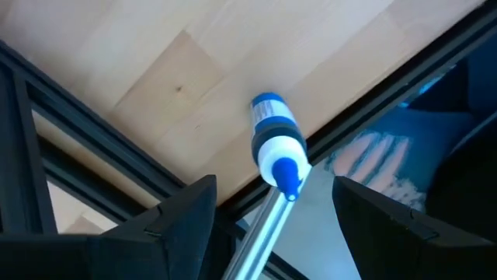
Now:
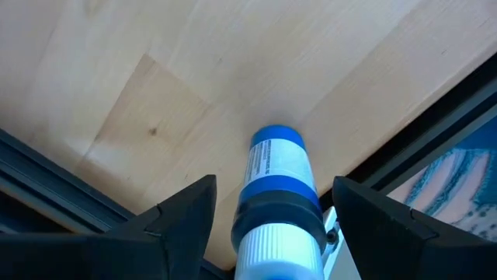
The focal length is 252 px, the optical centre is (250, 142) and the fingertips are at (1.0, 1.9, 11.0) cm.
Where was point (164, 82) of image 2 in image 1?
[194, 53]
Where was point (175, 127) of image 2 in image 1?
[195, 88]
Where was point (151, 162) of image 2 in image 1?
[171, 113]
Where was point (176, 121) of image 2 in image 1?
[198, 83]
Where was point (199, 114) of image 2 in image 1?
[216, 79]
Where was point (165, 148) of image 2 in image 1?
[185, 103]
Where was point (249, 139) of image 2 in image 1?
[251, 101]
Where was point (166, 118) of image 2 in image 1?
[190, 80]
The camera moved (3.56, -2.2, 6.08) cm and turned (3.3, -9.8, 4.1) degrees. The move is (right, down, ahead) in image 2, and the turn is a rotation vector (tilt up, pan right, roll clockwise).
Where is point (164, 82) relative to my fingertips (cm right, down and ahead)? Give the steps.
Match in image 1: (194, 53)
Lens distortion: small
With the camera's turn undone = (194, 53) rotated by (-3.3, 9.8, -4.1) degrees = (233, 73)
Shift in x = 233 - 164 = 69 px
Pixels from centre = 233 - 250 = -17 px
Depth = (focal length * move right - pixels from centre * move ahead) / shift = (252 * 3.56 - (-17) * 6.08) / 69 = (897.12 - (-103.36)) / 69 = 1000.48 / 69 = 14.5 cm
Right of the camera = (x - centre x) * depth / focal length = (164 - 250) * 14.5 / 252 = -4.9 cm
Down from the camera = (y - centre y) * depth / focal length = (82 - 142) * 14.5 / 252 = -3.5 cm
From the fingertips = (right, down, depth) - fingertips = (-4.9, -3.5, 14.5) - (1.0, 1.9, 11.0) = (-5.9, -5.4, 3.5) cm
If I closed now, would that point be between the fingertips? no
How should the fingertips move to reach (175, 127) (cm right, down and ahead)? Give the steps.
Match in image 1: (195, 88)
Lens distortion: small
With the camera's turn undone = (195, 88) rotated by (-3.3, 9.8, -4.1) degrees = (236, 107)
Shift in x = 236 - 175 = 61 px
Pixels from centre = 236 - 250 = -14 px
Depth = (focal length * move right - pixels from centre * move ahead) / shift = (252 * 3.56 - (-14) * 6.08) / 61 = (897.12 - (-85.12)) / 61 = 982.24 / 61 = 16.1 cm
Right of the camera = (x - centre x) * depth / focal length = (175 - 250) * 16.1 / 252 = -4.8 cm
Down from the camera = (y - centre y) * depth / focal length = (127 - 142) * 16.1 / 252 = -1.0 cm
From the fingertips = (right, down, depth) - fingertips = (-4.8, -1.0, 16.1) - (1.0, 1.9, 11.0) = (-5.8, -2.9, 5.1) cm
If I closed now, would that point be between the fingertips? no
